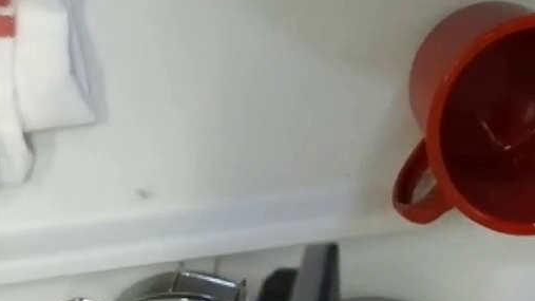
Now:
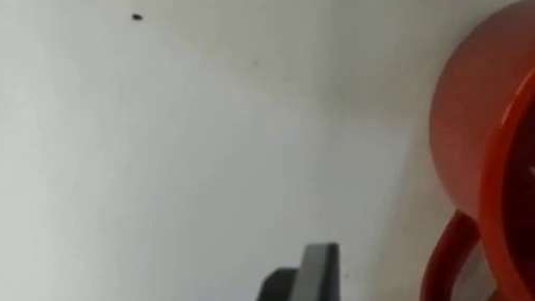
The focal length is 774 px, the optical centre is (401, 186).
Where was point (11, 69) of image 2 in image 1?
[147, 22]
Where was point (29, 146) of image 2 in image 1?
[153, 72]
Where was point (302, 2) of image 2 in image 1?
out of view
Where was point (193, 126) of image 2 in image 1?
[258, 68]
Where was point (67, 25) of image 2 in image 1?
out of view
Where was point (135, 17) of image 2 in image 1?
out of view
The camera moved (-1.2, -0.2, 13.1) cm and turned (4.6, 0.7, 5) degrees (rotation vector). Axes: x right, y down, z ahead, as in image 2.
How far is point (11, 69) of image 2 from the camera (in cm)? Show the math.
Same point in image 1: (147, 22)
Lens distortion: small
Corrected for the turn = (147, 22) rotated by (-4.6, -0.7, -5) degrees = (129, 108)
Shift in x = 129 - 11 = 118 px
Pixels from centre = 129 - 401 = -272 px
Depth = (focal length * move right - pixels from centre * move ahead) / shift = (774 * (-1.2) - (-272) * 13.1) / 118 = (-928.8 - (-3563.2)) / 118 = 2634.4 / 118 = 22.3 cm
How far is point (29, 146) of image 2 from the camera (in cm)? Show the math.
Same point in image 1: (153, 72)
Lens distortion: small
Corrected for the turn = (153, 72) rotated by (-4.6, -0.7, -5) degrees = (138, 157)
Shift in x = 138 - 29 = 109 px
Pixels from centre = 138 - 401 = -263 px
Depth = (focal length * move right - pixels from centre * move ahead) / shift = (774 * (-1.2) - (-263) * 13.1) / 109 = (-928.8 - (-3445.3)) / 109 = 2516.5 / 109 = 23.1 cm
